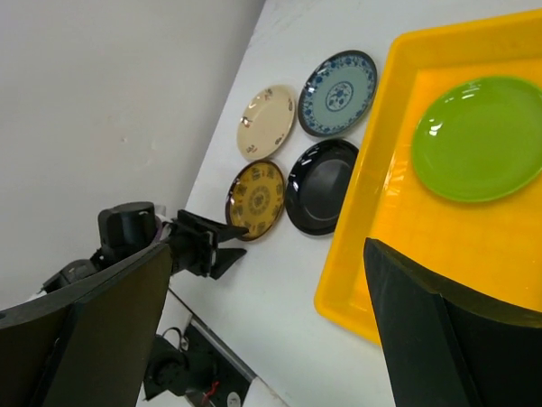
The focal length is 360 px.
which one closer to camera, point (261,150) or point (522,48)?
Point (522,48)

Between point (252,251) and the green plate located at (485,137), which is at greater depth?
Point (252,251)

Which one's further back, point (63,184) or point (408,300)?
Point (63,184)

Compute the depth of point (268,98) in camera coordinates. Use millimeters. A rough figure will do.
708 mm

